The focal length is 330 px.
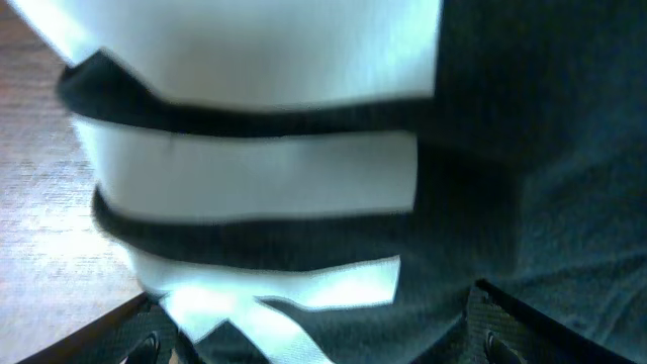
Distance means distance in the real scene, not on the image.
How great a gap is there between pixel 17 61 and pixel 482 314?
0.142 metres

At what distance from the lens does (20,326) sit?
0.141m

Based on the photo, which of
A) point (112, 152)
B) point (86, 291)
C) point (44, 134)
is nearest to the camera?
point (112, 152)

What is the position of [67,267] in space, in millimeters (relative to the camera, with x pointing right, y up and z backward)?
(-99, -33, -125)

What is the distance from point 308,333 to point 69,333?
0.127 metres

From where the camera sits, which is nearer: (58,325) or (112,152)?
(112,152)

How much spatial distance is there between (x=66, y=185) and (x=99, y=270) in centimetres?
3.9

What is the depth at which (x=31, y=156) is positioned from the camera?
0.332 feet

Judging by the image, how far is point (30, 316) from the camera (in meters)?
0.139

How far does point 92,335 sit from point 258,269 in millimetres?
35

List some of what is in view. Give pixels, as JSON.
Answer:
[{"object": "white lettering", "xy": [253, 173]}, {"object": "dark T-shirt", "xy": [535, 202]}]

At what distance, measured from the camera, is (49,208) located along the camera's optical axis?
0.365ft

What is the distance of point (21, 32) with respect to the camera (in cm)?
8.4

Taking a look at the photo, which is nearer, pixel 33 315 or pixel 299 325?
pixel 299 325

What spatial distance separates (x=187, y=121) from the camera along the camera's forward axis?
0.173 ft

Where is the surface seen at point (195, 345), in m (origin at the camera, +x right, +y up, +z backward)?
(-0.034, -0.043, -0.087)

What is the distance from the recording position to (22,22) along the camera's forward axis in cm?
8.3

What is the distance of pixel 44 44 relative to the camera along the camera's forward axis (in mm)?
85
